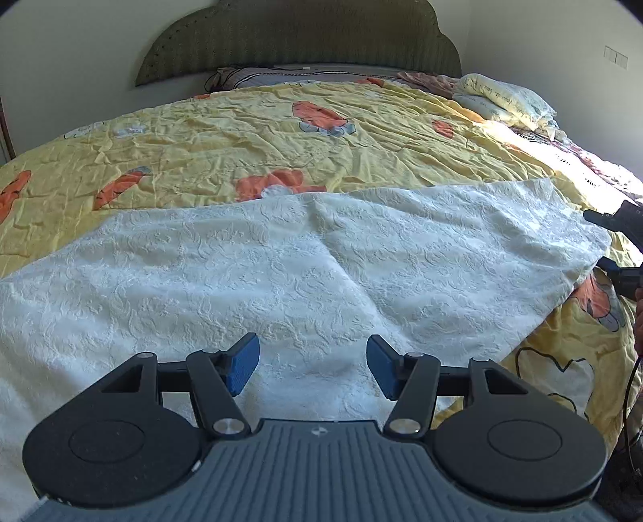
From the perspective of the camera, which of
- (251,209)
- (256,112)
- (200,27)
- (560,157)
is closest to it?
(251,209)

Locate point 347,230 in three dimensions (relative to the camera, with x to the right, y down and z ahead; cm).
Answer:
(2.5, -3.2, 24.6)

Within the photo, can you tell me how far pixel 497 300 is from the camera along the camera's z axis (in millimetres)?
202

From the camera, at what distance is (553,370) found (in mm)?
154

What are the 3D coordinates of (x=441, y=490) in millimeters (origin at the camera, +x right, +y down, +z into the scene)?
(24, 42, 42)

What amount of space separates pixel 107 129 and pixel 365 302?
61.9 cm

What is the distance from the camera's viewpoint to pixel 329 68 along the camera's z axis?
1.229 metres

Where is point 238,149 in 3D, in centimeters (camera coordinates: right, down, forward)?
(-10.6, -16.0, 36.8)

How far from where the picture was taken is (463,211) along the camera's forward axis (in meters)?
0.287

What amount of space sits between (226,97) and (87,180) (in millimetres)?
404

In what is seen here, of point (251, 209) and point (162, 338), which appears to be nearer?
point (162, 338)

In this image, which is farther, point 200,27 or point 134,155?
point 200,27

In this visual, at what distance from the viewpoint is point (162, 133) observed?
414mm

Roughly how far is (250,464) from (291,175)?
1.007 feet

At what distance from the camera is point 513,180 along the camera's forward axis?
1.262 ft

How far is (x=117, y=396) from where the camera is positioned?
6.3cm

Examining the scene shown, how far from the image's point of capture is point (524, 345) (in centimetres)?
17.9

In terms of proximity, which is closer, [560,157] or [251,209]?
[251,209]

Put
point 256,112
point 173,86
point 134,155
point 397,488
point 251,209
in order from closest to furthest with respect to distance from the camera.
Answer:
point 397,488, point 251,209, point 134,155, point 256,112, point 173,86

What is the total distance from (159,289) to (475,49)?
2.533 m

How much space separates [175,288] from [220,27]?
1.381 metres

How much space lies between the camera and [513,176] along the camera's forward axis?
39.8 centimetres

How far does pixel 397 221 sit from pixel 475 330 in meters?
0.124
